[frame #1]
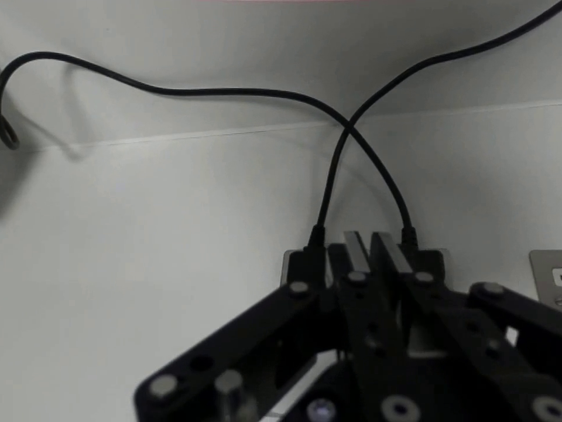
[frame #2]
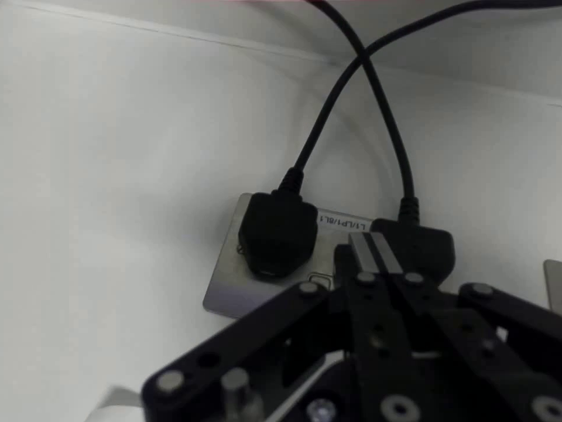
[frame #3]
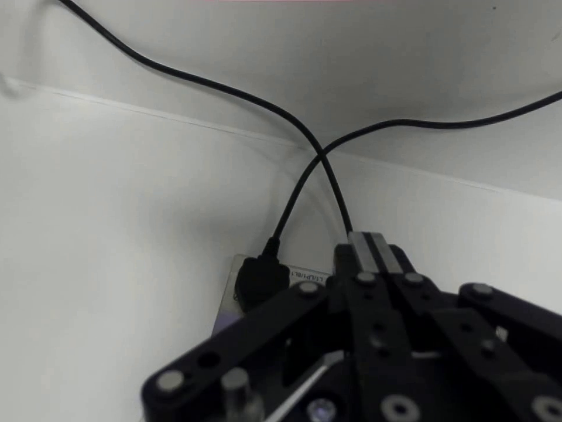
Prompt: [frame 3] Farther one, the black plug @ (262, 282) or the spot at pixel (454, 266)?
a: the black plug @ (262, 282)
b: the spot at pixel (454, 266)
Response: b

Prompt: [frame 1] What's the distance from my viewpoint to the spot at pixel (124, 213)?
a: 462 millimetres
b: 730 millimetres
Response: a

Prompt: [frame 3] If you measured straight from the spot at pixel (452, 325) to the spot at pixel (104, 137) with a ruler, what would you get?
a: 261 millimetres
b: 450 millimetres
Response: b

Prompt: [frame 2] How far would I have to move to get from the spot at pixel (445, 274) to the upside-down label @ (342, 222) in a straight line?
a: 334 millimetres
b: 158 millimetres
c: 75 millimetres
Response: c

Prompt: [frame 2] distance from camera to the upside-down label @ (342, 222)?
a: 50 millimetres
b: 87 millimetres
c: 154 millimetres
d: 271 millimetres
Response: d

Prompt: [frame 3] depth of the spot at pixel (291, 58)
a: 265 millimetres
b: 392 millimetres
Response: b

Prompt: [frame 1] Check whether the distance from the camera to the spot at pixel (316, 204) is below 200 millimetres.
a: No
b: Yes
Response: a

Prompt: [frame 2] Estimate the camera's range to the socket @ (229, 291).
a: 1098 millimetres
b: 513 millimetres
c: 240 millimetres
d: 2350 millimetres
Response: c

